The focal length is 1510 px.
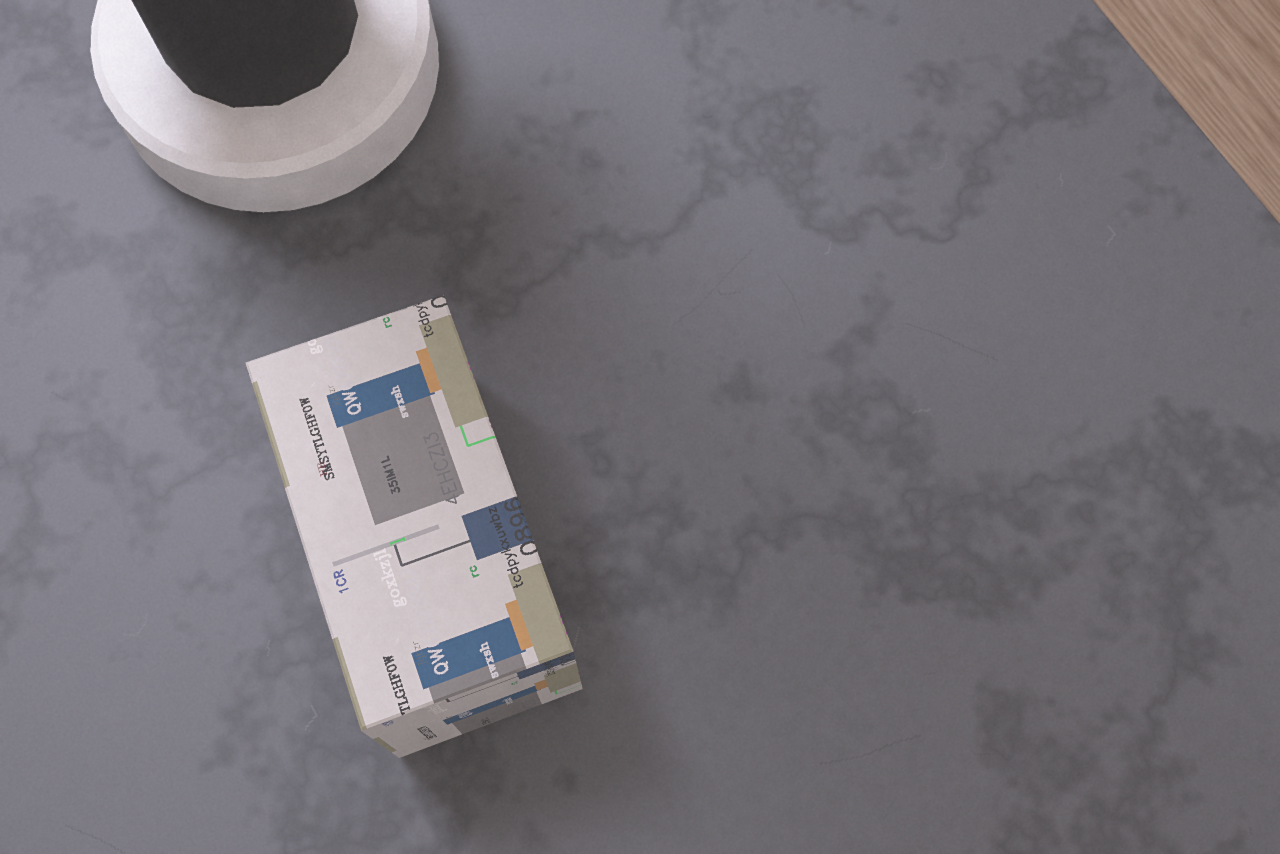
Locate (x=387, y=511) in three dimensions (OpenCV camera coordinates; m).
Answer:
(-0.077, 0.026, 0.460)

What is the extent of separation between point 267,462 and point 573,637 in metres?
0.128

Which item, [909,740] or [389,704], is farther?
[909,740]

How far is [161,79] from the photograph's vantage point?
0.553 meters

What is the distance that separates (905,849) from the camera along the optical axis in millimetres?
501

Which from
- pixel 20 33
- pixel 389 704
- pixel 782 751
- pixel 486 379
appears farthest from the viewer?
pixel 20 33

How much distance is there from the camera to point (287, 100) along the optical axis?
55.0 centimetres

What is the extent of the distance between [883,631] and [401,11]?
0.942 ft

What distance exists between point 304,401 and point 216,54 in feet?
0.439

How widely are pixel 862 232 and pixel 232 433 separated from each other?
0.245m

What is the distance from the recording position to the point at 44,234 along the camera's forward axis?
57.2cm

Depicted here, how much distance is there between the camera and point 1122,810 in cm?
50.5

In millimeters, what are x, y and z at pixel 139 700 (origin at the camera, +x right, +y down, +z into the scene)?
(-171, 94, 516)

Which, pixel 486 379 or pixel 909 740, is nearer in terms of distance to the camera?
pixel 909 740

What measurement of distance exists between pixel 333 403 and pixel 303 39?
0.139 m

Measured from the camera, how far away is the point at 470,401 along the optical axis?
471 millimetres

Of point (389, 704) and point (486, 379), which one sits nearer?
point (389, 704)

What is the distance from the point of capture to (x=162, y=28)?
51.1 cm

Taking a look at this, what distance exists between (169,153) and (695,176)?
7.65 inches

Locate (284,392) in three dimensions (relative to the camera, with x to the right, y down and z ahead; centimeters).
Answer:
(-11.1, -1.1, 47.2)

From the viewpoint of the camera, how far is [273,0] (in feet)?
1.633

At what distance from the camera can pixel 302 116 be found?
1.799ft

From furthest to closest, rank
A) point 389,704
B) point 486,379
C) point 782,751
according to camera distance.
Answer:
point 486,379
point 782,751
point 389,704
